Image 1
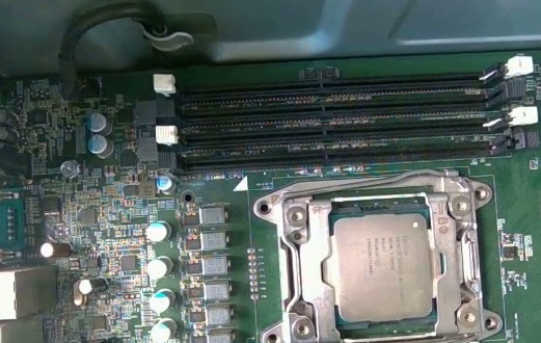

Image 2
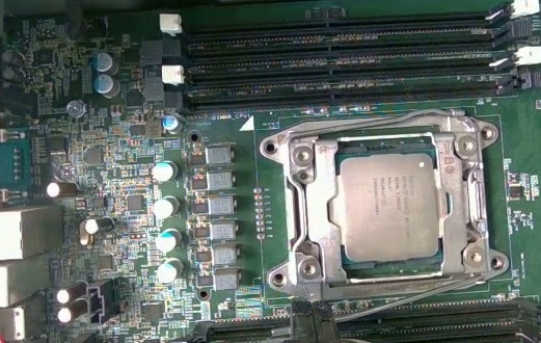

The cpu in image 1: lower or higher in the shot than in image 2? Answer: lower
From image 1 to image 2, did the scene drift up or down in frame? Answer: up
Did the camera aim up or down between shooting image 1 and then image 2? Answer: down
